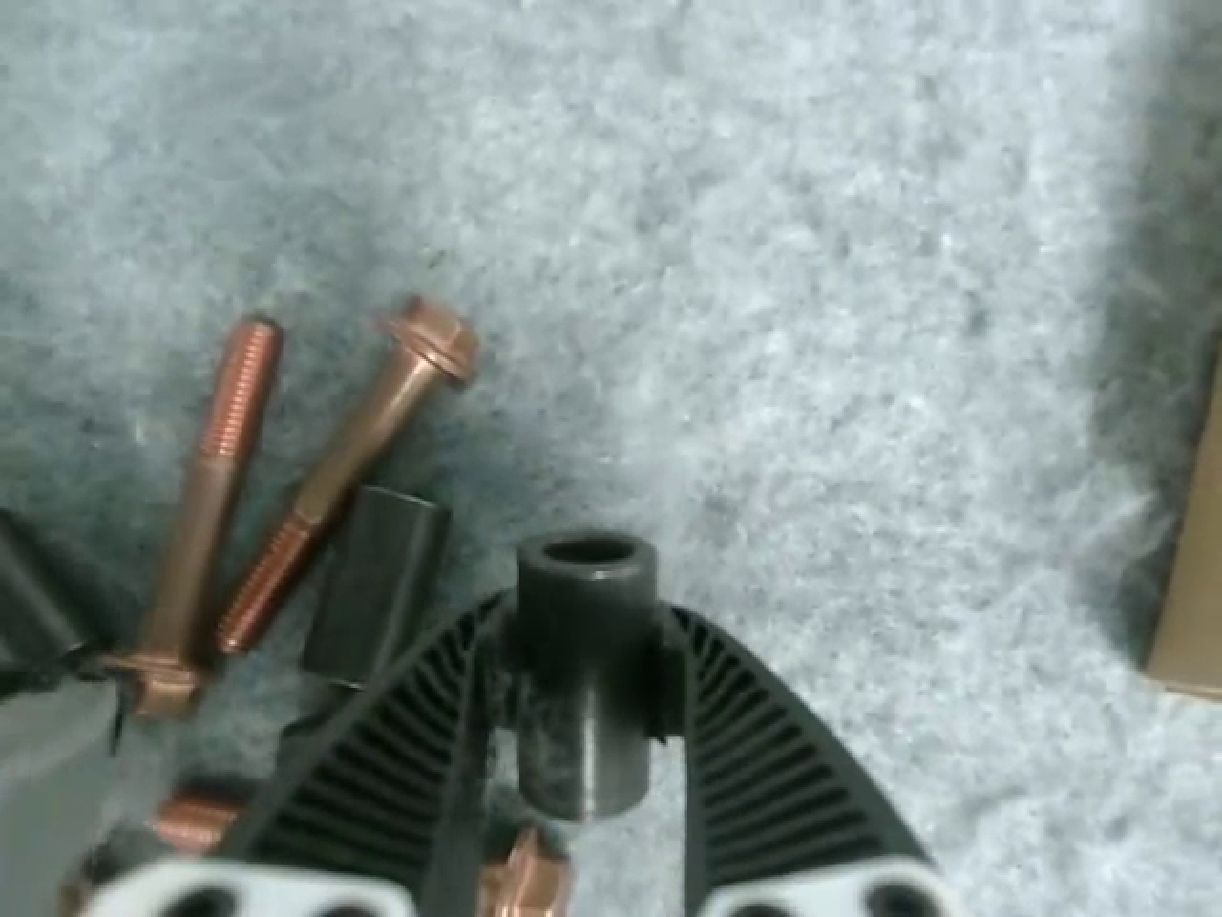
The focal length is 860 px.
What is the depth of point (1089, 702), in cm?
15.0
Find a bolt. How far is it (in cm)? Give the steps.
Pixel: (440, 344)
Edge pixels: (239, 584), (455, 317)
Size in pixels = sqrt((455 - 239)**2 + (584 - 317)**2) = 343 px
Physical size ~ 6.1 cm
Distance from the camera = focal length * physical size / size in pixels = 860 * 6.1 / 343 = 15.3 cm
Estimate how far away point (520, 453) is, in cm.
16.0
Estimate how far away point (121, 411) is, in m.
0.165
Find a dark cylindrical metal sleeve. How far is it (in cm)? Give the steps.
Pixel: (587, 583)
Edge pixels: (586, 532), (586, 820)
Size in pixels = 820 - 532 = 288 px
Physical size ~ 3.9 cm
Distance from the camera = focal length * physical size / size in pixels = 860 * 3.9 / 288 = 11.6 cm
